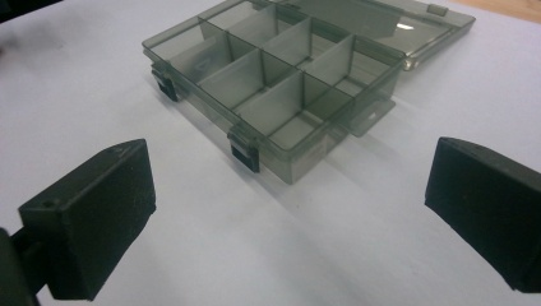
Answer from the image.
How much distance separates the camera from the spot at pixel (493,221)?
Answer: 7.1 cm
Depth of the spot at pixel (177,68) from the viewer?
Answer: 24.3 cm
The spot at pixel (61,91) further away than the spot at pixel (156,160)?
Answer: Yes
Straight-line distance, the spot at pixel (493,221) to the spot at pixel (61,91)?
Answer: 37.1 cm
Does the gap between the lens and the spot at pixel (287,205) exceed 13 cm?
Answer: Yes
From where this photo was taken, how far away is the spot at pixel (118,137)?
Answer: 24.4 cm
